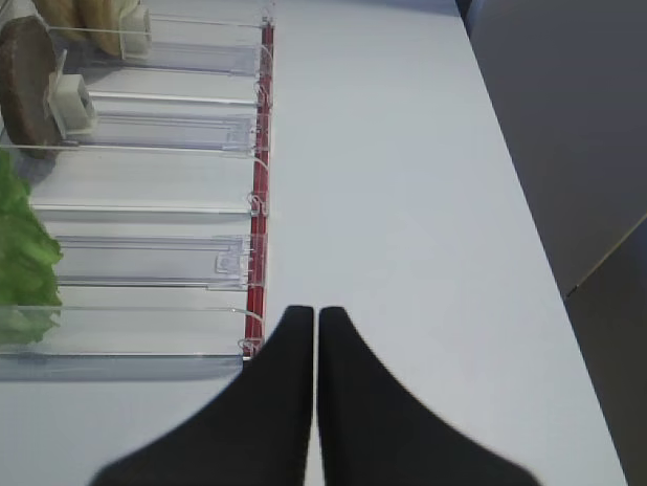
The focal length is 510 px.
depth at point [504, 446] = 0.32 metres.
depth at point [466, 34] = 0.57 metres.
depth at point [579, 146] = 0.80 metres.
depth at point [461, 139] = 0.47 metres.
